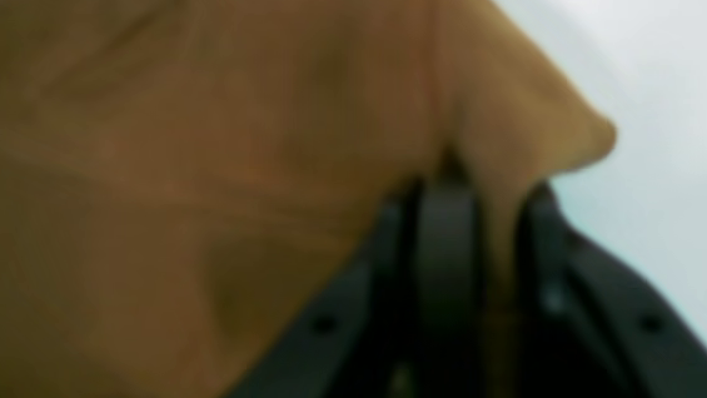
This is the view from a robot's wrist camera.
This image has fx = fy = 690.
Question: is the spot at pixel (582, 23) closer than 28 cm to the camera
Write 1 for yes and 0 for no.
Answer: 1

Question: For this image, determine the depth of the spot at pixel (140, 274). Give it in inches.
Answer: 5.8 in

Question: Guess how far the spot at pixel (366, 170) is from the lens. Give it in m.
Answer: 0.129 m

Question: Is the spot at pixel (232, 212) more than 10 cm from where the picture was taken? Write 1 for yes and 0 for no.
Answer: 1

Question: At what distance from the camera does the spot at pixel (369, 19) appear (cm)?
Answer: 13.0 cm

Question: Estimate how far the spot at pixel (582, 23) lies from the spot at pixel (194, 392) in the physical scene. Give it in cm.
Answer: 10.5 cm

